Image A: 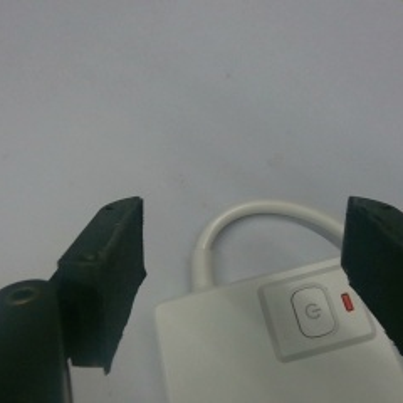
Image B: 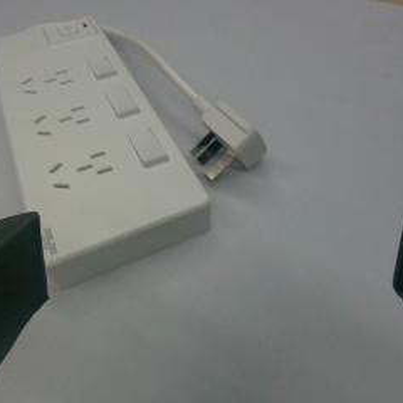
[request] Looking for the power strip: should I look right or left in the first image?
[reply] right
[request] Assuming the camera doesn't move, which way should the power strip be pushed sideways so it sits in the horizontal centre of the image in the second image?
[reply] right
